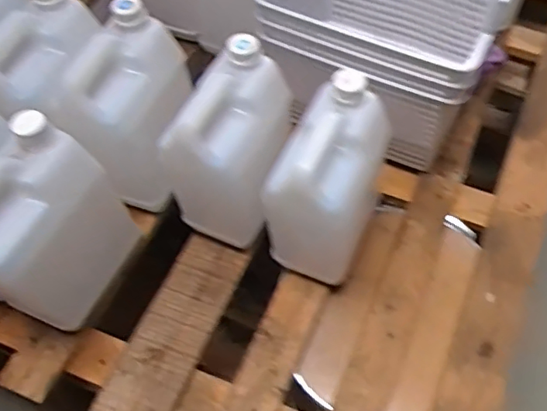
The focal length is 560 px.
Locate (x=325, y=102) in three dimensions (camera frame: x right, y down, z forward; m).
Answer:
(0.071, -0.139, 0.762)

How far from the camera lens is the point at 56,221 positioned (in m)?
0.75

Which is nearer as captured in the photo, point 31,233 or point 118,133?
point 31,233

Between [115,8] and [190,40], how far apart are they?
35.8cm

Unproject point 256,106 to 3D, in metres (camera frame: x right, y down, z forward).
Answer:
(-0.022, -0.140, 0.812)

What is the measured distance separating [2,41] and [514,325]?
86.4 centimetres

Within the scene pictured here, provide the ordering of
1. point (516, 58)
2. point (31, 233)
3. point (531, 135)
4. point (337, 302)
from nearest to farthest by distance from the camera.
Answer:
1. point (31, 233)
2. point (337, 302)
3. point (531, 135)
4. point (516, 58)

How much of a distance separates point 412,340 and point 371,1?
0.63 m

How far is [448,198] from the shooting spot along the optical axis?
97.6 cm

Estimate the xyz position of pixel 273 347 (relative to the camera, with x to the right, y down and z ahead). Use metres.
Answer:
(0.002, 0.218, 0.862)

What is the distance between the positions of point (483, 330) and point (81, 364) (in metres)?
0.61

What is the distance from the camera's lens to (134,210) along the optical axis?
3.192ft

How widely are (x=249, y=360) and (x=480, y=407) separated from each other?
1.132 feet

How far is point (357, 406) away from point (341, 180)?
0.34 metres

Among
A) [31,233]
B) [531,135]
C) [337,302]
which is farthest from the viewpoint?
[531,135]

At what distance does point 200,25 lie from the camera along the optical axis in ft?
3.83

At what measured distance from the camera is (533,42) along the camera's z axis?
1.19m

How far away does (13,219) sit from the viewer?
2.355ft

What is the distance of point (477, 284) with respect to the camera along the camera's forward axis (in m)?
0.89

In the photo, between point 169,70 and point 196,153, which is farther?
point 169,70

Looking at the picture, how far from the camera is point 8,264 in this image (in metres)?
0.71

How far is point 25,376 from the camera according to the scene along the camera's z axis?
34.22 inches
